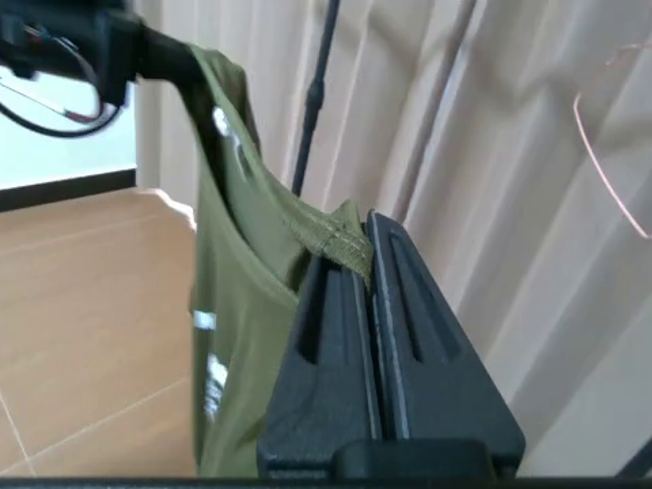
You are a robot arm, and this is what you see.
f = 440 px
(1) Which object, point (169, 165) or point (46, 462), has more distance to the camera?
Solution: Measured from the camera, the farther of point (169, 165) and point (46, 462) is point (169, 165).
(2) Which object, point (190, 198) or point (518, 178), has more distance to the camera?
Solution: Measured from the camera, the farther of point (190, 198) and point (518, 178) is point (190, 198).
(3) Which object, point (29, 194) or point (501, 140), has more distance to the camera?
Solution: Measured from the camera, the farther of point (29, 194) and point (501, 140) is point (29, 194).
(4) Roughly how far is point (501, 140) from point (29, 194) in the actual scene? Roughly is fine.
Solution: Straight-line distance, point (501, 140) to point (29, 194): 1684mm.
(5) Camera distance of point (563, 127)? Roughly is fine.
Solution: The camera depth at point (563, 127) is 698mm.
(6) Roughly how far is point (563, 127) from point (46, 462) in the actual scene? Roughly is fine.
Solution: Between point (563, 127) and point (46, 462), the distance is 1191mm.
